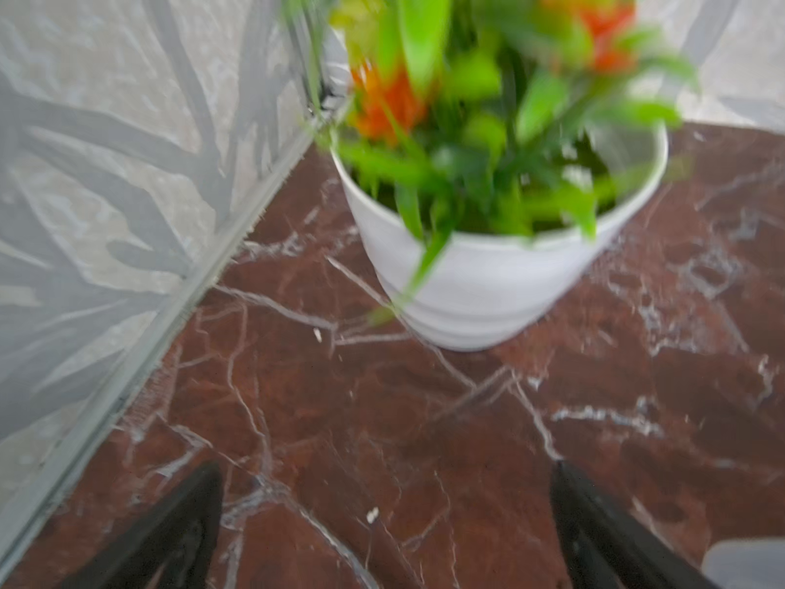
Compared with the jaws, is the white plant pot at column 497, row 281 on the left or the right? Answer: right
Moving forward 3 in along where it's aimed, does the hand stay short of the white plant pot? Answer: no
